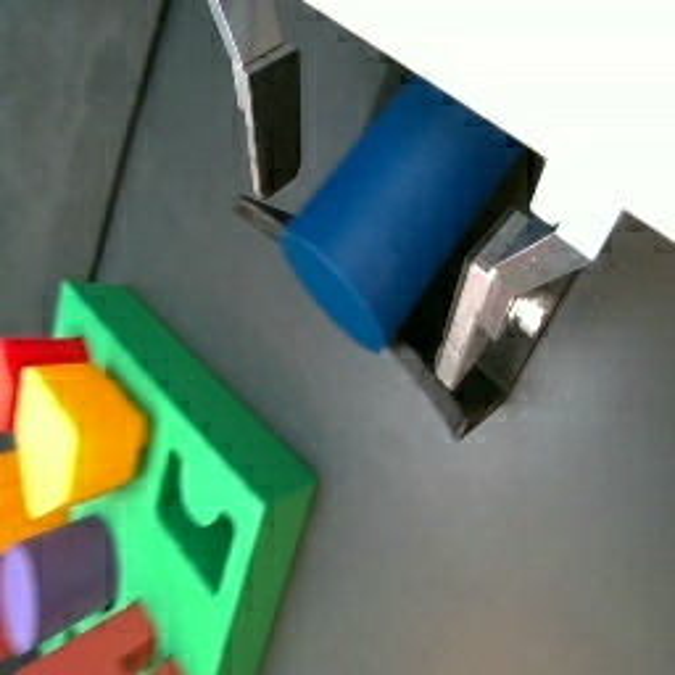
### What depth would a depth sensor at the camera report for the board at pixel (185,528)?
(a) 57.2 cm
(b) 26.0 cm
(b)

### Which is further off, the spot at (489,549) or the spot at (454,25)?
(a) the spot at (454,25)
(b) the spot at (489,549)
(b)

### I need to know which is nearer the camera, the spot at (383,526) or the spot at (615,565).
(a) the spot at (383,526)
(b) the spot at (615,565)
(b)

